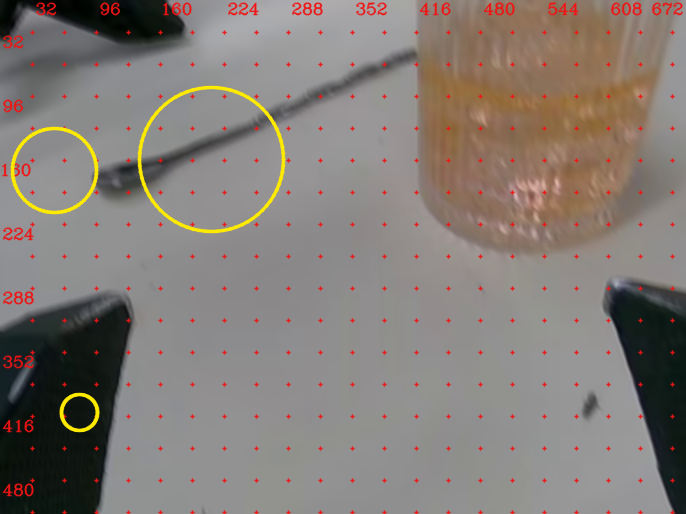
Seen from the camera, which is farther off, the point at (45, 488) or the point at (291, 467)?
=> The point at (291, 467).
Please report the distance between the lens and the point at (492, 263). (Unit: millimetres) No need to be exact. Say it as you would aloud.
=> Two hundred fifteen millimetres.
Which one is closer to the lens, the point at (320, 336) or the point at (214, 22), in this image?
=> The point at (320, 336).
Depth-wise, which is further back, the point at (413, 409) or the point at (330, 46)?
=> The point at (330, 46).
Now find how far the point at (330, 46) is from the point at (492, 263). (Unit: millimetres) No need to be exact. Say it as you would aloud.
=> One hundred forty-eight millimetres.
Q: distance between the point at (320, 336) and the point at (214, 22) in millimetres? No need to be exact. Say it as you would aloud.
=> Two hundred seven millimetres.
